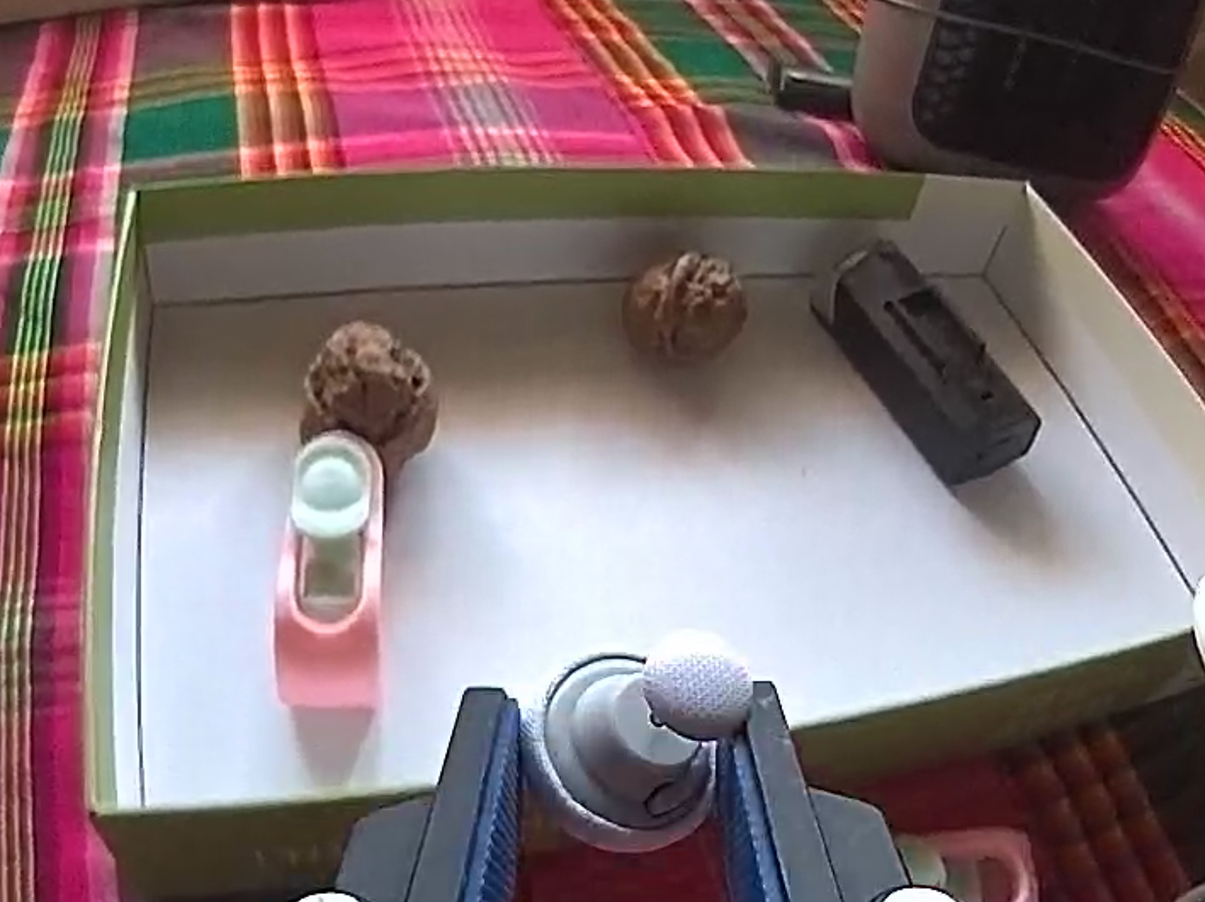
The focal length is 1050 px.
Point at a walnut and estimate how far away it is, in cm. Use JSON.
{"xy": [684, 311], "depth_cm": 23.3}
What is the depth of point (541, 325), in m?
0.249
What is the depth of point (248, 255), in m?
0.228
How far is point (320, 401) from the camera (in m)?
0.194
